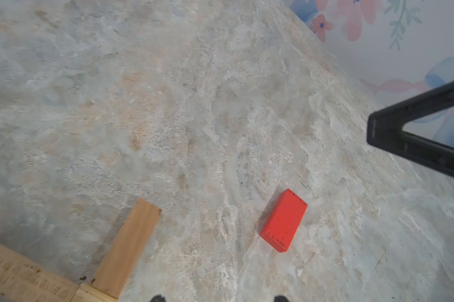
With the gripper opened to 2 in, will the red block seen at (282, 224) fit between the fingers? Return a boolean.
true
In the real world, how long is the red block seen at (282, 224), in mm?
62 mm
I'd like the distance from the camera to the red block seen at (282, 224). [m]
0.253 m
